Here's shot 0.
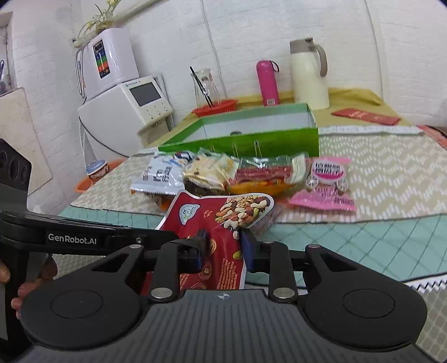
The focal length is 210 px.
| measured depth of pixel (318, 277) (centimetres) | 6.4 |
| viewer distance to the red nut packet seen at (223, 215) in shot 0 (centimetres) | 15.9 |
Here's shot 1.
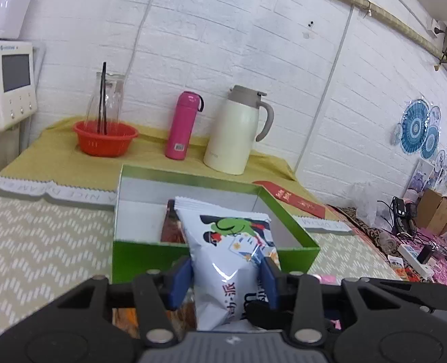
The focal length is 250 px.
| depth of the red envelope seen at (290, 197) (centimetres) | 71.1 |
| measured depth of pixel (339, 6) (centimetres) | 71.3 |
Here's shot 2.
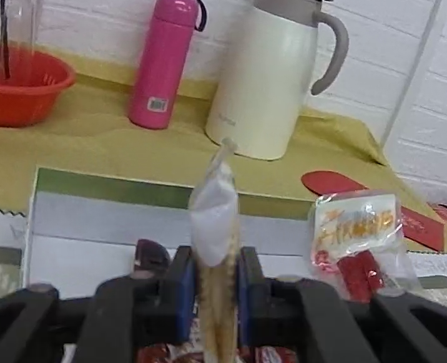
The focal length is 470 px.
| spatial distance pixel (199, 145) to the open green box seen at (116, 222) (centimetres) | 30.0 |
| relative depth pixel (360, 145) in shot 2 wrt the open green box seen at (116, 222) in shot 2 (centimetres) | 43.1 |
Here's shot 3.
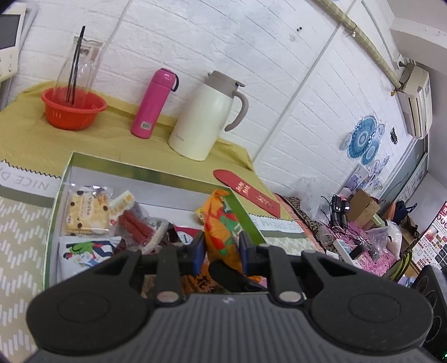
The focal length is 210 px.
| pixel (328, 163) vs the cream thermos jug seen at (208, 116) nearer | cream thermos jug seen at (208, 116) |
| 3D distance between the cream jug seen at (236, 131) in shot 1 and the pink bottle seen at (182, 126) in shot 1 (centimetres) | 15.5 |
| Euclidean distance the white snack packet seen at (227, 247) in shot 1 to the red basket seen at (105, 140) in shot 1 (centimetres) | 51.4 |
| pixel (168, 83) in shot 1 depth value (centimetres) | 71.1 |
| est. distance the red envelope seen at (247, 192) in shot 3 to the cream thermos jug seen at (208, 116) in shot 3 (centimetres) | 24.2 |
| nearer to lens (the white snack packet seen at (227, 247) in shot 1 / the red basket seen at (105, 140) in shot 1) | white snack packet |
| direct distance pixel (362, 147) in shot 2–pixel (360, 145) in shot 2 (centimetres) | 0.5 |
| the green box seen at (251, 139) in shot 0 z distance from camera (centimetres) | 30.7 |
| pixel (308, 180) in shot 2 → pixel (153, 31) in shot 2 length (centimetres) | 30.6 |
